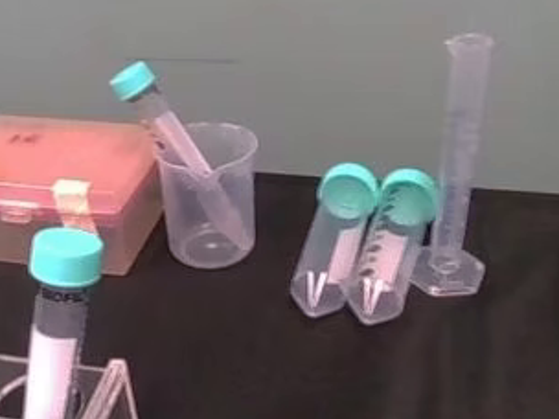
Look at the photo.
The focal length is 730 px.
Guess how far the spot at pixel [142, 333] is from the lens. (Unit: cm) Just the number.

37.2

From this vantage point, how far off is the spot at pixel [490, 285]? (Unit: cm) Just the number.

40.1

Quick one: depth of the spot at pixel [377, 107]? (Unit: cm) Just the number.

73.5

I'd like to know the distance between the spot at pixel [67, 19] and the spot at pixel [377, 107]. (Unit: cm) Just the number.

33.3

